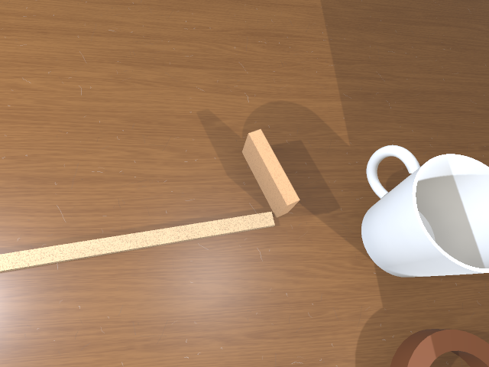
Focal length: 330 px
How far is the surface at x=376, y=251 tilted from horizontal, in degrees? 85
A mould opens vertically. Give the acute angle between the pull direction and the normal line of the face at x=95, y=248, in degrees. 0
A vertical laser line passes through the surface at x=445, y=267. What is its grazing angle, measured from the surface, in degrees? 4
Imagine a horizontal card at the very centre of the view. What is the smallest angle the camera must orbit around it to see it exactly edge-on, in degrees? 66
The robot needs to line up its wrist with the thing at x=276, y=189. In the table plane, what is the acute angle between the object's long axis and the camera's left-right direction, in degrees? 64
